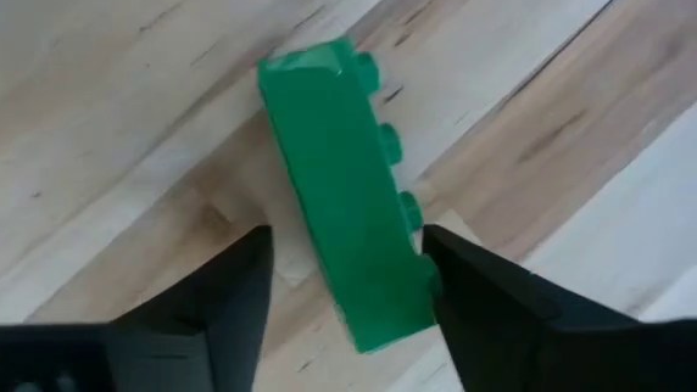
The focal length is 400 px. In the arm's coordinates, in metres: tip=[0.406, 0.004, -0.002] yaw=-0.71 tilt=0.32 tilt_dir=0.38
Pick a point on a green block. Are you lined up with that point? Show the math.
Green block: at (344, 195)
Where the gripper would land: (353, 240)
Error right in the image ≈ -0.007 m
Error up in the image ≈ 0.016 m
Image right, in the arm's axes = (cos(yaw), sin(yaw)) = (cos(-0.71), sin(-0.71)) = (0.758, -0.652)
Image up, in the arm's axes = (-sin(yaw), cos(yaw)) = (0.652, 0.758)
Move = error right × image right + error up × image up = -0.007 × (0.758, -0.652) + 0.016 × (0.652, 0.758) = (0.005, 0.017) m
New position = tip + move = (0.406, 0.004) + (0.005, 0.017) = (0.411, 0.021) m
Distance to move = √(0.005² + 0.017²) = 0.018 m
Lined up (within 0.02 m)? 0.018 < 0.02, so yes
